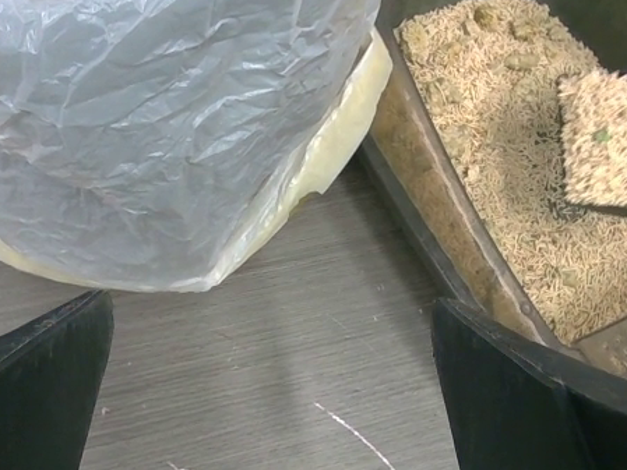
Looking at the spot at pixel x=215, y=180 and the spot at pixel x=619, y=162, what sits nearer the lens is the spot at pixel x=215, y=180.
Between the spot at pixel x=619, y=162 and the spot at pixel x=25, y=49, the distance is 0.339m.
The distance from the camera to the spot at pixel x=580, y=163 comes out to 0.350m.
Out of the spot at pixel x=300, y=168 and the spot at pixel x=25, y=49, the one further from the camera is the spot at pixel x=300, y=168.
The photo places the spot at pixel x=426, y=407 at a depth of 0.384m.
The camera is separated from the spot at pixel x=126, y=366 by 0.360m.
